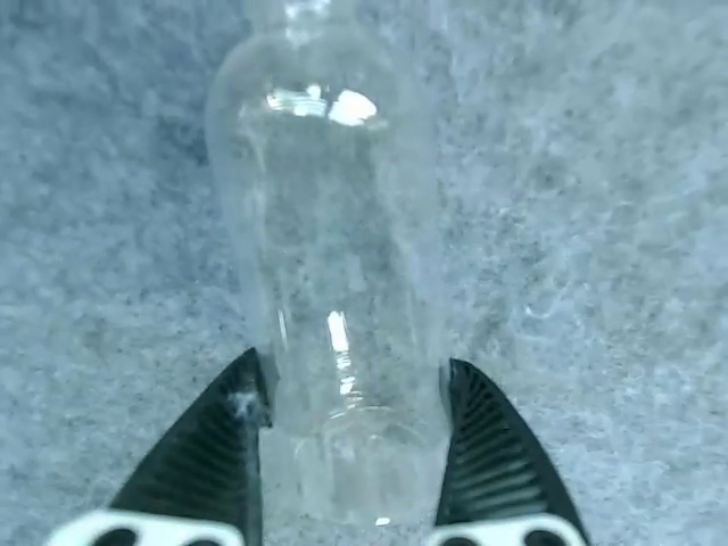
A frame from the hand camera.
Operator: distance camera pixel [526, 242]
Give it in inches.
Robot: Roughly 4.9 inches from the viewpoint.
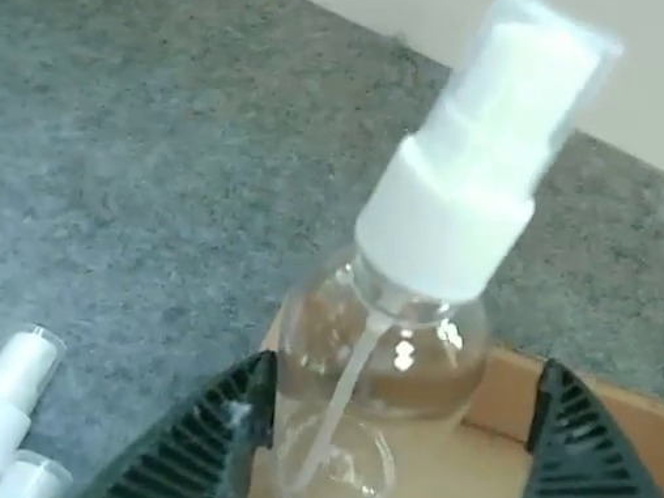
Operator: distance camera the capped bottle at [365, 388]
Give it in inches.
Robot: Roughly 4.1 inches from the viewpoint.
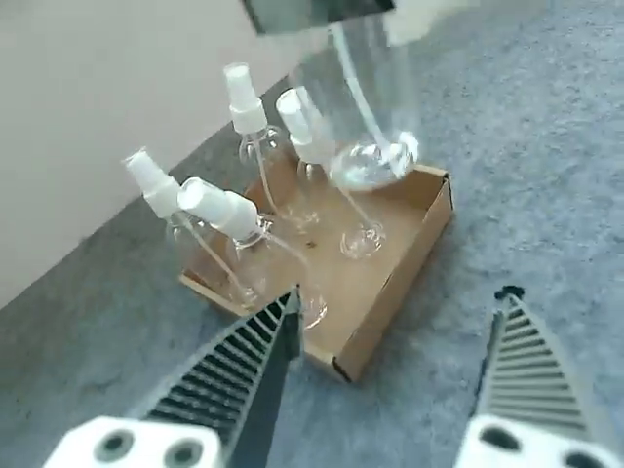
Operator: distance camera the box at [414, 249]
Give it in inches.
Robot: Roughly 11.3 inches from the viewpoint.
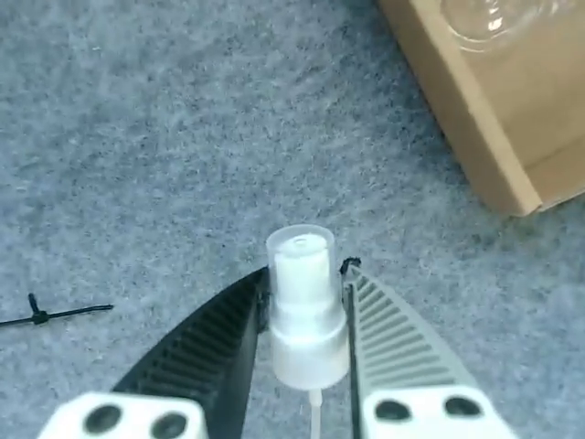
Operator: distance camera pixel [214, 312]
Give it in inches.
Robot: Roughly 4.4 inches from the viewpoint.
